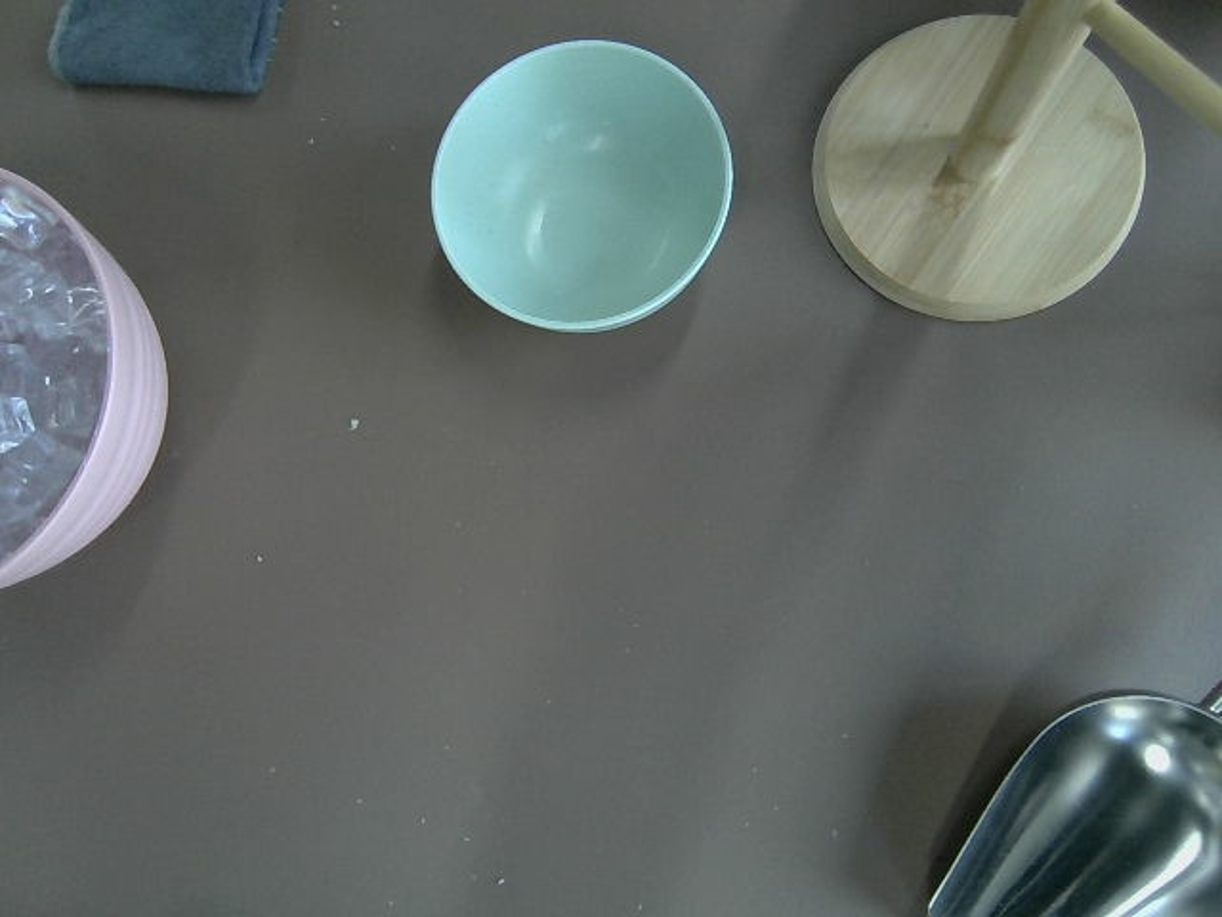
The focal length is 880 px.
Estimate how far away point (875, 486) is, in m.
0.409
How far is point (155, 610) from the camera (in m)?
0.444
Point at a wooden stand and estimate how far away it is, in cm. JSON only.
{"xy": [978, 170], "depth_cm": 40.1}
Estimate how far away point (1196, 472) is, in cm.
39.3
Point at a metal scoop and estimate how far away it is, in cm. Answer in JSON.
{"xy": [1100, 826], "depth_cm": 35.7}
